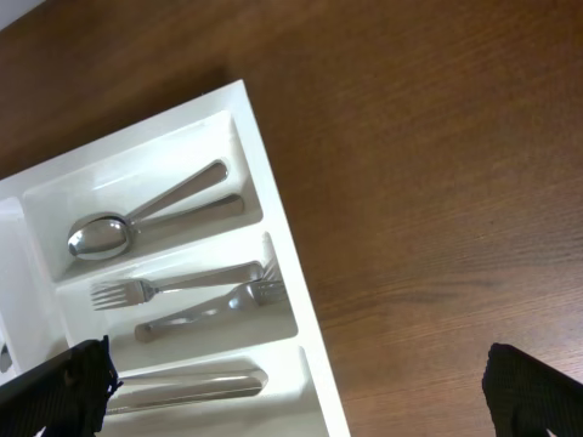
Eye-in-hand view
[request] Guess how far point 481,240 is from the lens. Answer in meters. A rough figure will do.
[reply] Approx. 0.33 meters.
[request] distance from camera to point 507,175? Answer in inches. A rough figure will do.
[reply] Approx. 13 inches.
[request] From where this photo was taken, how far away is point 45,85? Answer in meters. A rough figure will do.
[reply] Approx. 0.44 meters.
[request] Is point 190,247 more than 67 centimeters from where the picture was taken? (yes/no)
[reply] No.
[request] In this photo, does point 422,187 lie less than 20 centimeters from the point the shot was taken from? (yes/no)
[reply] No.
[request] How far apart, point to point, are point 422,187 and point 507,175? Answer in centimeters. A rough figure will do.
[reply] Approx. 7 centimeters.
